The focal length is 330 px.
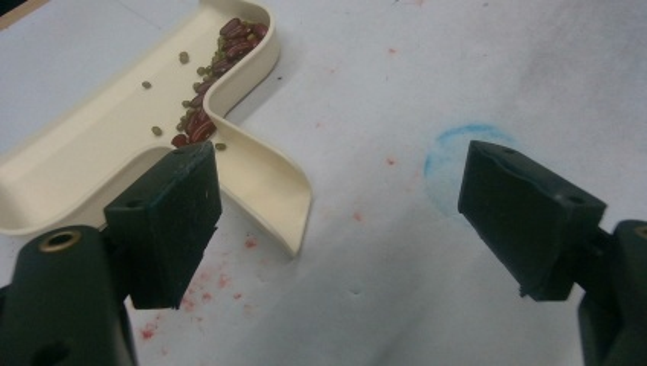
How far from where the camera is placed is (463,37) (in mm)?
174

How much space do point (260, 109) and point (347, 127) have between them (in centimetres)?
5.0

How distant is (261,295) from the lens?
0.413ft

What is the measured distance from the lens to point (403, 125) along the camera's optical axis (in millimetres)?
153

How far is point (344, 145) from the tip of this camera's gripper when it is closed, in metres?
0.05

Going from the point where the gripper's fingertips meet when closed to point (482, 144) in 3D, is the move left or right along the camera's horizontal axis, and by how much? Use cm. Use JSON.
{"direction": "right", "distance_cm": 4.3}

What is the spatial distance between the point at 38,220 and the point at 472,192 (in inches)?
8.00

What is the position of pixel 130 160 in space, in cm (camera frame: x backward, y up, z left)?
(-15.7, 1.1, 9.2)

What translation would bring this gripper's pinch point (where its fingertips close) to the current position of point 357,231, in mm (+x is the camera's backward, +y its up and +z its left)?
(-24, -24, -9)

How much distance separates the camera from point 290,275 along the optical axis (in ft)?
0.42

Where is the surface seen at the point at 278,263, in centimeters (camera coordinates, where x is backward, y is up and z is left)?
(-13.1, -3.2, 1.8)

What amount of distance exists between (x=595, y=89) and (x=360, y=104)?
102mm

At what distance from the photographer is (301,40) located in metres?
0.20

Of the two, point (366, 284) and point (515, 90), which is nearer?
point (366, 284)

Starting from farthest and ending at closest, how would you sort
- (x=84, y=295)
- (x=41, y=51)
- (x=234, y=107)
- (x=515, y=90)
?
1. (x=41, y=51)
2. (x=234, y=107)
3. (x=515, y=90)
4. (x=84, y=295)

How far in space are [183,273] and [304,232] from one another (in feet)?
0.20

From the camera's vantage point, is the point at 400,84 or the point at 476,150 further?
the point at 400,84

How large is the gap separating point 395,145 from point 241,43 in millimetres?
115

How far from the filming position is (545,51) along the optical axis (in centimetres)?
15.8

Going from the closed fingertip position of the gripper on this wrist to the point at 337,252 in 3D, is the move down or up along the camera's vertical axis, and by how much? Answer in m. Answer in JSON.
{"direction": "down", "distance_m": 0.031}

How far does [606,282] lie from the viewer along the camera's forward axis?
2.55 inches

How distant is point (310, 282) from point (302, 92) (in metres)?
0.10

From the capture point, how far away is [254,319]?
122mm

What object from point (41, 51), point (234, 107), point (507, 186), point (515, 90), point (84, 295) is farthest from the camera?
point (41, 51)

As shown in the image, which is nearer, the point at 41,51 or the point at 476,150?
the point at 476,150

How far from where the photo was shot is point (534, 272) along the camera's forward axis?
0.08 m

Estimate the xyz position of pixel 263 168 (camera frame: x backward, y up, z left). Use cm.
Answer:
(-15.6, 0.7, 2.9)
